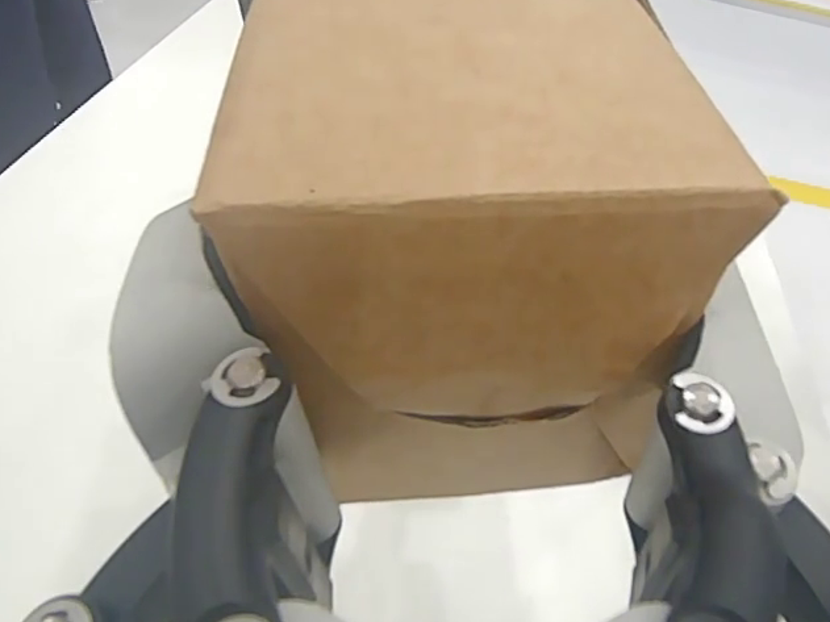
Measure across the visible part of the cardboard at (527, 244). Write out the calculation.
Real span ~ 7.3 cm
Endpoints: (207, 229), (735, 254)
Span in pixels = sqrt((735 - 207)**2 + (254 - 229)**2) = 529 px
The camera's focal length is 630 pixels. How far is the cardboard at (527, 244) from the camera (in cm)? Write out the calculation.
Depth = focal length * real span / span in pixels = 630 * 7.3 / 529 = 8.7 cm
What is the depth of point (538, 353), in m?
0.10
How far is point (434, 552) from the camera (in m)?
0.31
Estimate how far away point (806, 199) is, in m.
1.76
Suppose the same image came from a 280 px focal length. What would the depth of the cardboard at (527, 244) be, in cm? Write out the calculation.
Depth = focal length * real span / span in pixels = 280 * 7.3 / 529 = 3.9 cm
